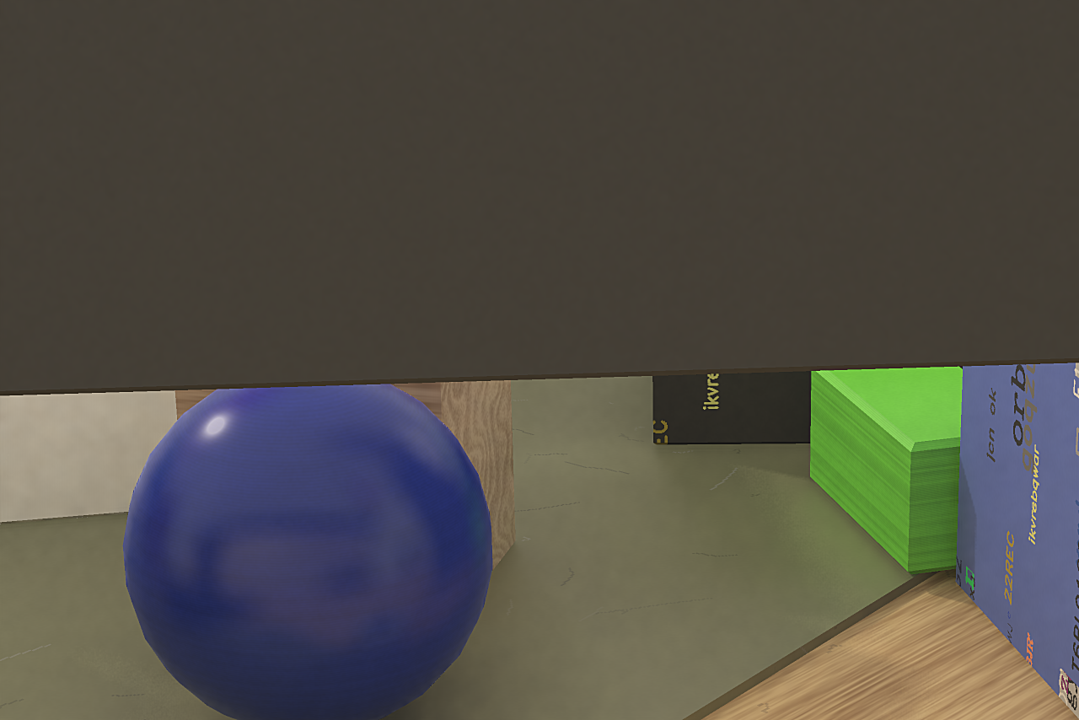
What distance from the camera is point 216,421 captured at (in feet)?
1.341

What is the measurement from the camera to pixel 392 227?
30.0cm

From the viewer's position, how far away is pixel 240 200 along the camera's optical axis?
0.979 ft

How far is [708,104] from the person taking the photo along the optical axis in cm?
29.6

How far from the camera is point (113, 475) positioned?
0.532 m

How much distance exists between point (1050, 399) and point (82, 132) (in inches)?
8.18

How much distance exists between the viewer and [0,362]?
304 mm

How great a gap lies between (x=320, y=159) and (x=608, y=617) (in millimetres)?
199

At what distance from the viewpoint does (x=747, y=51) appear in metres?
0.294

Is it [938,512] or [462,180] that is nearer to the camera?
[462,180]

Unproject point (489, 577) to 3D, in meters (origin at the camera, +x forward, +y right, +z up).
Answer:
(0.425, -0.009, -0.039)

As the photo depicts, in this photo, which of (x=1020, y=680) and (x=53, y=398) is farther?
(x=53, y=398)

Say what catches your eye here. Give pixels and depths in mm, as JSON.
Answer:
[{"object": "ball", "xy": [308, 551], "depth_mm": 394}]

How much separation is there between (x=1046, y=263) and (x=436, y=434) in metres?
0.144

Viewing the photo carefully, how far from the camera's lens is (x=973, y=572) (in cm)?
48.1

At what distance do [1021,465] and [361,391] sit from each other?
5.10 inches

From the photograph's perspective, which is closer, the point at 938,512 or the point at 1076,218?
the point at 1076,218

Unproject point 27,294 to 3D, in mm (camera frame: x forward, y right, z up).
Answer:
(302, -66, 8)
